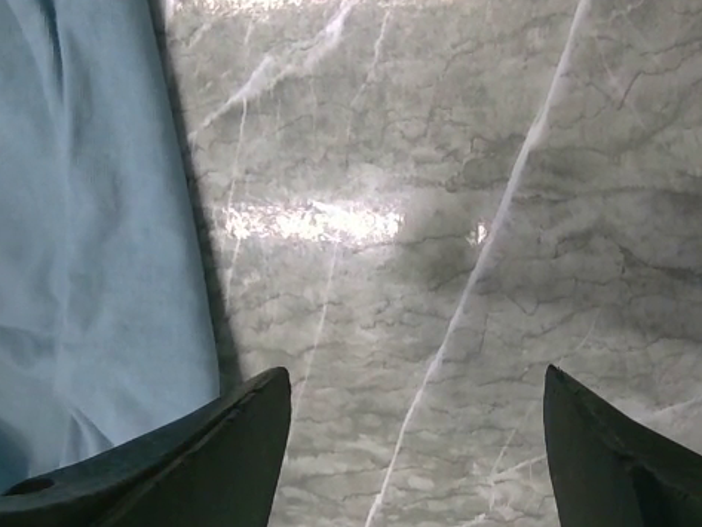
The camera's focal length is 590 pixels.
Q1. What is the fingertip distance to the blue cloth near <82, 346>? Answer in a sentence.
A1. The Euclidean distance from the gripper fingertips to the blue cloth near <82, 346> is 15.4 centimetres.

